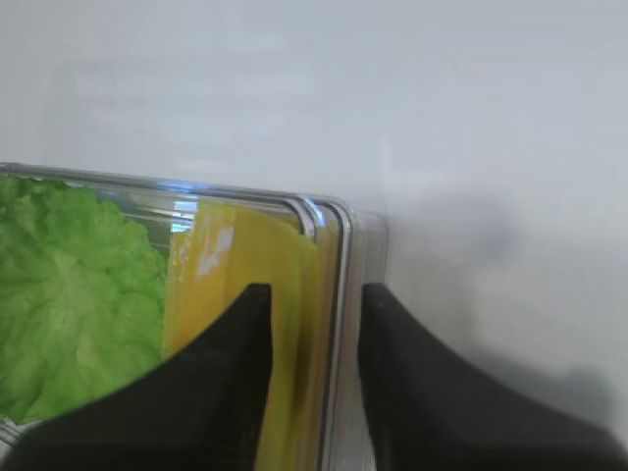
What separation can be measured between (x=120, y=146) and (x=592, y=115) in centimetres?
22.6

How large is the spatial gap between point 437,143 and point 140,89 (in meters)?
0.165

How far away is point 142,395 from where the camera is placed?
0.219 feet

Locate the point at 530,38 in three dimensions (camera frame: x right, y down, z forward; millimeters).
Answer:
(74, -63, 167)

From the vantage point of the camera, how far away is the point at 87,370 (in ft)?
0.730

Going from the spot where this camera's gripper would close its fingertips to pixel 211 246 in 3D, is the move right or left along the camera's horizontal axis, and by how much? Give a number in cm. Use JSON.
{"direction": "left", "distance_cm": 3.9}

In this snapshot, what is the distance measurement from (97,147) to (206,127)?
0.265 ft

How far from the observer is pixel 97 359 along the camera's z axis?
22.1 centimetres

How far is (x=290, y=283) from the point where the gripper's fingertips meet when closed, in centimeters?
1.1

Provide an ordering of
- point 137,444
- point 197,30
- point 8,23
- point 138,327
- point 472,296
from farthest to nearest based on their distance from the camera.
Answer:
point 8,23, point 197,30, point 138,327, point 472,296, point 137,444

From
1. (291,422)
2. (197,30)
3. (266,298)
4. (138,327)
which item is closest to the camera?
(266,298)

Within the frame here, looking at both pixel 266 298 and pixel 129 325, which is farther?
pixel 129 325

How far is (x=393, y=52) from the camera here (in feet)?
0.625

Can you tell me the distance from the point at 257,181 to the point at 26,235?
0.113 m

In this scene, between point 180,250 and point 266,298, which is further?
point 180,250

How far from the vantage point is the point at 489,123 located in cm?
17.3

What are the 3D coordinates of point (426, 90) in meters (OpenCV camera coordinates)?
(0.042, -0.050, 0.184)

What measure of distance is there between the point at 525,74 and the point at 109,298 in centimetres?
19.5

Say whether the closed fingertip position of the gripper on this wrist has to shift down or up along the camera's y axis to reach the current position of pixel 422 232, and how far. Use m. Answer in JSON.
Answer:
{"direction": "up", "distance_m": 0.021}

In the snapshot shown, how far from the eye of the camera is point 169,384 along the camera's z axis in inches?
2.79

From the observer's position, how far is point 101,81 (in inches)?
10.78

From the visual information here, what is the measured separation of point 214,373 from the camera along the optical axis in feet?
0.245

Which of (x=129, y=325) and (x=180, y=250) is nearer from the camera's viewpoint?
(x=180, y=250)

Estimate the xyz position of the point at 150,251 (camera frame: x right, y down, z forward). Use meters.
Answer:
(-0.073, 0.014, 0.210)

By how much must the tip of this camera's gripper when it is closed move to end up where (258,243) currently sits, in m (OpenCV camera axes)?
(-0.018, -0.018, 0.027)

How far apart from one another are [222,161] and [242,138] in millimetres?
16

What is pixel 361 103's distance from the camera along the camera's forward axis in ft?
0.646
